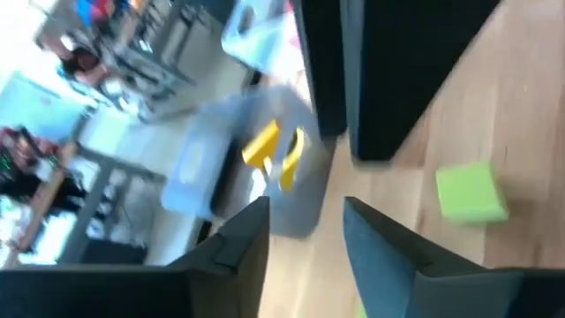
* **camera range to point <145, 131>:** 4.02 m
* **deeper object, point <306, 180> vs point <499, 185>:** point <306, 180>
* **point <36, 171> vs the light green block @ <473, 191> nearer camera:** the light green block @ <473, 191>
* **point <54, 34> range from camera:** 2.99 m
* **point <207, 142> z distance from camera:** 0.40 m
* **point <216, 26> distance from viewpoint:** 3.65 m
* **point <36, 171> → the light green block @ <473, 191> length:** 3.34 m
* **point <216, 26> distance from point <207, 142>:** 3.76 m
